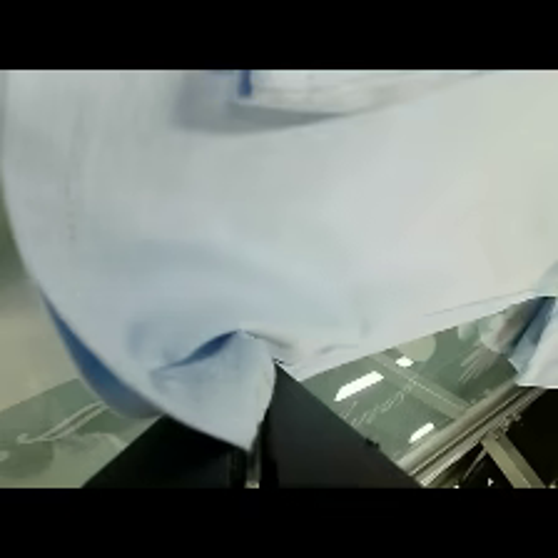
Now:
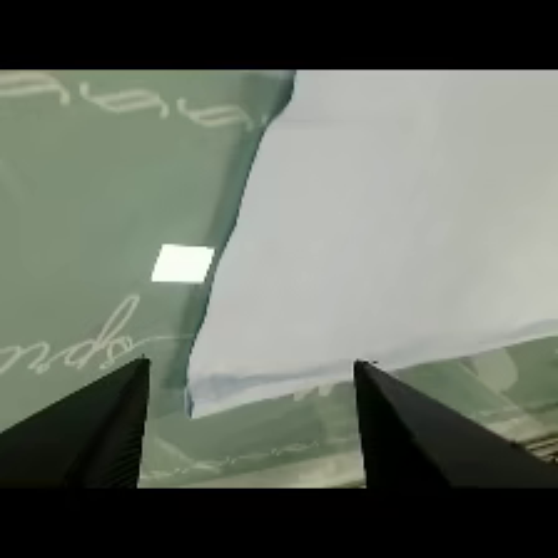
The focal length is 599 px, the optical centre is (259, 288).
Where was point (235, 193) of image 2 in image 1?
out of view
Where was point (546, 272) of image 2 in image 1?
[421, 340]
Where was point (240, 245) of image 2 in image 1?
out of view
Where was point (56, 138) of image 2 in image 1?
out of view
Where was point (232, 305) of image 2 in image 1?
out of view
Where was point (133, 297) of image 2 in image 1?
out of view
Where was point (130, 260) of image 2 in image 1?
out of view
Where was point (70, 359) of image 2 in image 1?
out of view
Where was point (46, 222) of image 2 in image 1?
out of view
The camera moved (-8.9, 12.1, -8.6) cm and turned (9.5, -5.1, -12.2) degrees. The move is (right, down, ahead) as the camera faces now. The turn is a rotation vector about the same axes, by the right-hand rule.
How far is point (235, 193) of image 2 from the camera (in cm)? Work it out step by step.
In image 1: out of view, so can't triangulate
Depth by eye ~ 25.9 cm
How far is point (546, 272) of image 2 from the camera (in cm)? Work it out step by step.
In image 1: (421, 340)
Lens distortion: small
With the camera's turn undone = (421, 340) rotated by (-9.5, 5.1, 12.2) degrees = (459, 486)
Shift in y = 486 - 272 = 214 px
Pixels from centre = 486 - 288 = 198 px
Depth = (focal length * move down - pixels from centre * move ahead) / shift = (599 * 12.1 - 198 * (-8.6)) / 214 = (7247.9 - (-1702.8)) / 214 = 8950.7 / 214 = 41.8 cm
